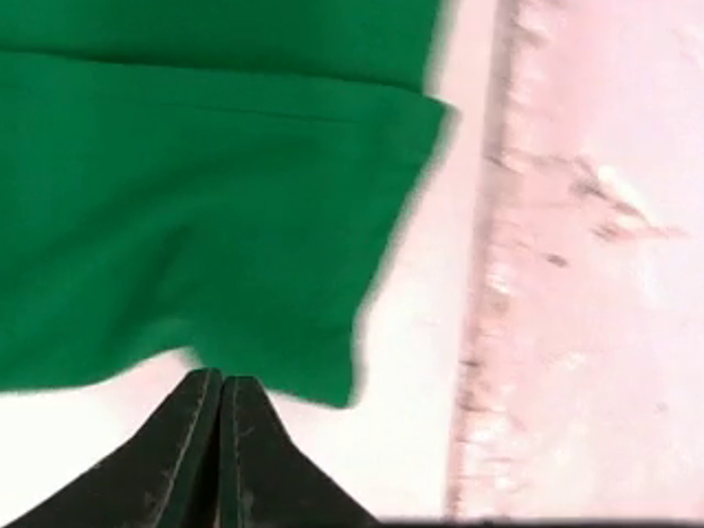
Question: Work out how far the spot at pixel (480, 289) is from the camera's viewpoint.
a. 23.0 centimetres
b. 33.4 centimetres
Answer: b.

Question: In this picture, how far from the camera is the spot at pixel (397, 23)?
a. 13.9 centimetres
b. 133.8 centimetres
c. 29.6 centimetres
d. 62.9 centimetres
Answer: c.

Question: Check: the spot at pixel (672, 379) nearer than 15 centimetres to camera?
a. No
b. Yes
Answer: a.

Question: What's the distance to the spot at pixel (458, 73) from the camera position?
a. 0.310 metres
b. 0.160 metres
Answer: a.

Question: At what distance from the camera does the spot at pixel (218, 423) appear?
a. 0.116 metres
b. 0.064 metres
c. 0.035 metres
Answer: a.

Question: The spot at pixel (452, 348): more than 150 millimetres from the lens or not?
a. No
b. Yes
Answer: b.

